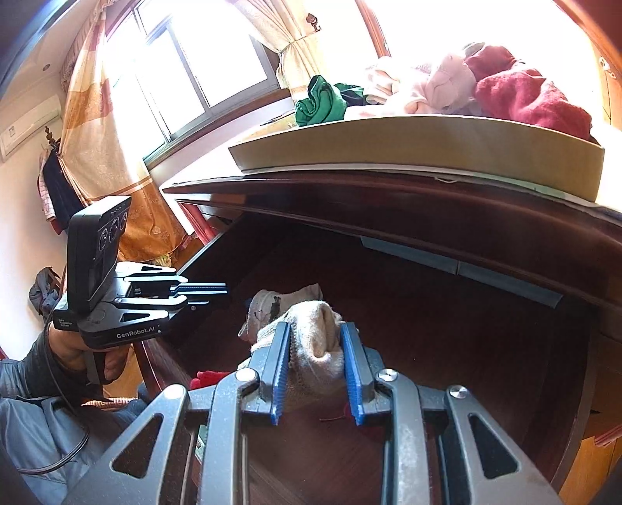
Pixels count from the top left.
Which lies at the greater depth: the spot at pixel (132, 310) or the spot at pixel (163, 425)?

spot at pixel (132, 310)

how far between the spot at pixel (148, 107) and the spot at pixel (497, 146)
Use cm. Number only.

222.0

between the spot at pixel (148, 107) and the spot at pixel (123, 301) which is further from camera

spot at pixel (148, 107)

Camera distance of the spot at pixel (469, 233) in cm? Number only.

11.1

Give an estimate of the distance between the spot at pixel (132, 310) and the spot at pixel (163, 425). Use cm. Number only.

14.3

Find the real distance, not the image one, between the spot at pixel (439, 439) and the spot at pixel (123, 301). Use cm. Number only.

21.7

